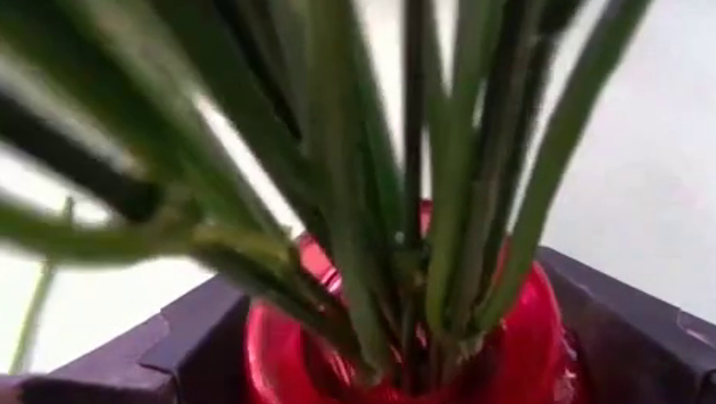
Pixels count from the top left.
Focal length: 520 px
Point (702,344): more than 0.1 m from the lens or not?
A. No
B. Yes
A. No

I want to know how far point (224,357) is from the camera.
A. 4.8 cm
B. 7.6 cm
B. 7.6 cm

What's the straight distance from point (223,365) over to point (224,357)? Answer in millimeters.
1 mm.

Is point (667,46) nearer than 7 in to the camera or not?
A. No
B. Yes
A. No

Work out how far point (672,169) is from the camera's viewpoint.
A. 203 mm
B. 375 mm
A. 203 mm

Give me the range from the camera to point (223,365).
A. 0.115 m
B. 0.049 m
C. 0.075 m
C. 0.075 m

